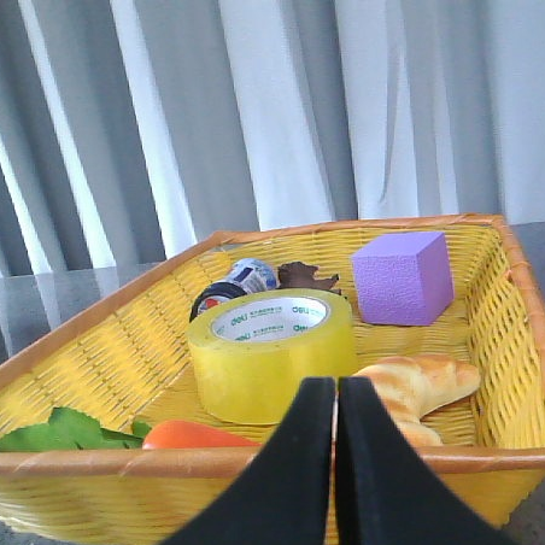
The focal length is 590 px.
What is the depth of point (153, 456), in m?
0.216
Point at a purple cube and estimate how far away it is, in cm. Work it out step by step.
Pixel: (404, 283)
Opposite edges: (355, 287), (449, 273)
Size in the image = sqrt((449 - 355)**2 + (287 - 273)**2) = 95 px
Actual size ~ 8.0 cm
Depth = focal length * actual size / size in the image = 590 * 8.0 / 95 = 49.7 cm
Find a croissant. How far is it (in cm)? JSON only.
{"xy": [417, 385], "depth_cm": 32.5}
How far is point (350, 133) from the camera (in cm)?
73.8
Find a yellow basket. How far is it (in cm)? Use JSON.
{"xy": [115, 362], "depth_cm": 39.6}
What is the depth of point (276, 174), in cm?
76.2
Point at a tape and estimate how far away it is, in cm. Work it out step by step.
Pixel: (255, 344)
Opposite edges: (195, 372), (353, 340)
Size in the image = sqrt((353 - 195)**2 + (372 - 340)**2) = 161 px
Actual size ~ 10.3 cm
Depth = focal length * actual size / size in the image = 590 * 10.3 / 161 = 37.7 cm
